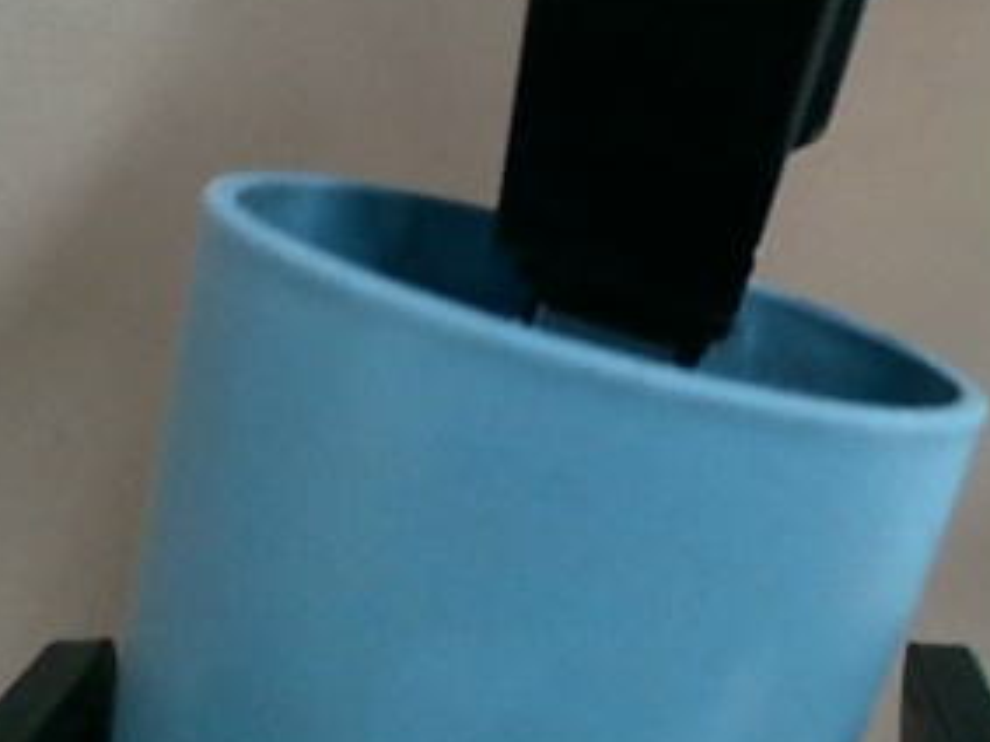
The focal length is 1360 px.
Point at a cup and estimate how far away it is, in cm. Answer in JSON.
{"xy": [522, 621], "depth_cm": 11.7}
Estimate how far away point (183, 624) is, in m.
0.129
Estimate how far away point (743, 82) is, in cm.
16.6
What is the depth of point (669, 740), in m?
0.122
